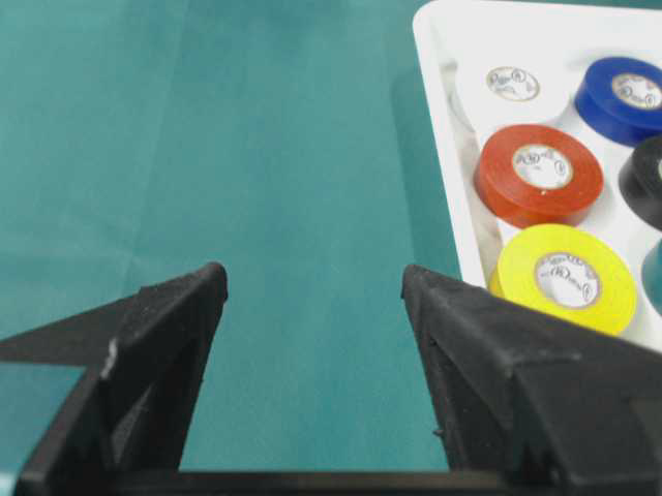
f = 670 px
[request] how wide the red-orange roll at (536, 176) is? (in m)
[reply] Just about 0.070 metres.
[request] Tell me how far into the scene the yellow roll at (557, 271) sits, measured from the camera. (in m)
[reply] Maybe 0.377 metres.
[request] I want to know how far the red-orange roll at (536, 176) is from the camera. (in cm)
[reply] It's about 42.0 centimetres away.
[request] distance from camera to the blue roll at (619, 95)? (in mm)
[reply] Roughly 449 millimetres.
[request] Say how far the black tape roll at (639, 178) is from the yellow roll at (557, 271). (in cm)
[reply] Roughly 8.5 centimetres in a straight line.
